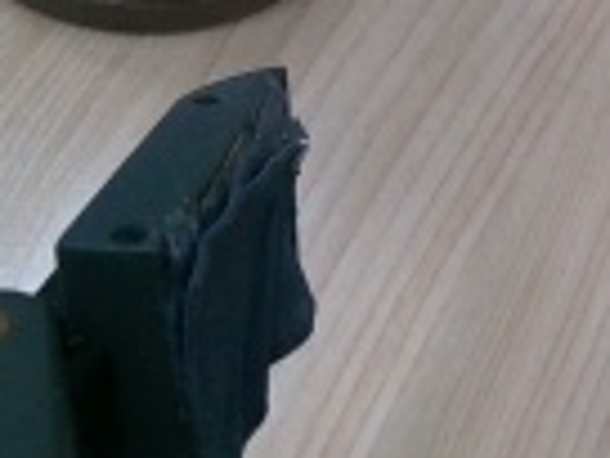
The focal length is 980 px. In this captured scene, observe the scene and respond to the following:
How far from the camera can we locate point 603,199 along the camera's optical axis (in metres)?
0.218

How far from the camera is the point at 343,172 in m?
0.216

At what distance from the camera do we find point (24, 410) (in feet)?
0.223

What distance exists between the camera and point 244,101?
10.0 cm

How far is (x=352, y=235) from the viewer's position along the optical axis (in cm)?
21.1

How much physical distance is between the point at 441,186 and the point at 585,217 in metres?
0.034

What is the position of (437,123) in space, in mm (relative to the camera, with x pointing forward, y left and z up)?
(223, -31, 24)

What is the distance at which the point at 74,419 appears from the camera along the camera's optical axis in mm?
72

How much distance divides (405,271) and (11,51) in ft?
0.320

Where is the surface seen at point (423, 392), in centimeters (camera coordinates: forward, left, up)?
(19.8, -2.4, -3.2)

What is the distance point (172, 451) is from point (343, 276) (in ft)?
0.420

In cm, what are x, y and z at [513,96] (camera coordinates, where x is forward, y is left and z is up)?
(22.7, -5.0, 3.2)

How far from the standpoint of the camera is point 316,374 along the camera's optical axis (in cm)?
19.8

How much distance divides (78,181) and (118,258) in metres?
0.139

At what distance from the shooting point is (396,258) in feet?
0.686

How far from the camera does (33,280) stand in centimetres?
20.2
